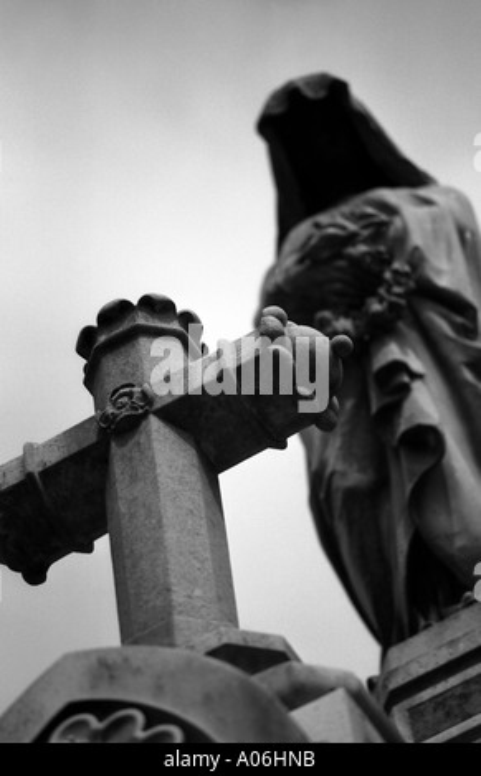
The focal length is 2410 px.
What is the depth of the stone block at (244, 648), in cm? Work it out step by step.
Opposite edges: (191, 643), (299, 660)
Actual size ≈ 23.3 cm
Size in pixels = √((299 − 191)² + (660 − 643)²) = 109 px
Distance = focal length × actual size / size in pixels = 2410 × 23.3 / 109 = 515.2 cm
